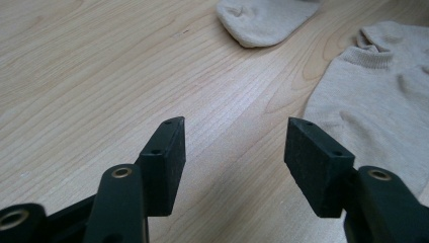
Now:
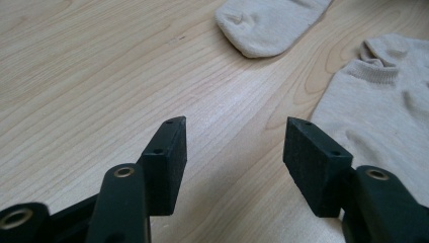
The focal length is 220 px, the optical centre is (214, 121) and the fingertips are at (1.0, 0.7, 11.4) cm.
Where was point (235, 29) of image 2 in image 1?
[234, 21]
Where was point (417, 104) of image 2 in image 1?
[411, 87]
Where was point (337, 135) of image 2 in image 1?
[331, 115]
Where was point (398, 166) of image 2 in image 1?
[389, 143]
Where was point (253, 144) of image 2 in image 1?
[253, 126]
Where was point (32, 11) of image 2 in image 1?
[48, 11]
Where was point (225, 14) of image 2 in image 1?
[225, 7]
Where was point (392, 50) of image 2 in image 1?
[387, 36]
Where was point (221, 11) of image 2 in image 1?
[222, 4]
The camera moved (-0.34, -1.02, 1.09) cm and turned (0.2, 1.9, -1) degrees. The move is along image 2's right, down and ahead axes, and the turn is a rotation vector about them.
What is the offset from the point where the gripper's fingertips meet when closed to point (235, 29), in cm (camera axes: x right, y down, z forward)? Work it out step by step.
In image 1: (234, 21)
Lens distortion: small
Corrected for the turn = (234, 21) rotated by (-0.2, -1.9, 1) degrees = (228, 22)
Parallax in x = 228 − 235 = -7 px, too small to triangulate
Depth ≈ 19.1 cm
Right of the camera = (x − centre x) × depth / focal length = (235 − 214) × 19.1 / 220 = 1.8 cm
Down from the camera = (y − centre y) × depth / focal length = (29 − 121) × 19.1 / 220 = -8.0 cm
Offset = (right, down, depth) − fingertips = (1.8, -8.0, 19.1) − (1.0, 0.7, 11.4) = (0.8, -8.7, 7.7) cm
Between the fingers? no
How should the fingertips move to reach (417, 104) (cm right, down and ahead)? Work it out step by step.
In image 1: (411, 87)
Lens distortion: small
Corrected for the turn = (411, 87) rotated by (-0.2, -1.9, 1) degrees = (399, 92)
Parallax in x = 399 − 417 = -18 px
Pixels from centre = 399 − 214 = 185 px
Depth = (focal length × move right − pixels from centre × move ahead) / parallax = (220 × (-0.34) − 185 × 1.09) / (-18) = (-74.8 − 201.65) / (-18) = -276.45 / (-18) = 15.4 cm
Right of the camera = (x − centre x) × depth / focal length = (417 − 214) × 15.4 / 220 = 14.2 cm
Down from the camera = (y − centre y) × depth / focal length = (104 − 121) × 15.4 / 220 = -1.2 cm
Offset = (right, down, depth) − fingertips = (14.2, -1.2, 15.4) − (1.0, 0.7, 11.4) = (13.2, -1.9, 4.0) cm
Between the fingers? no
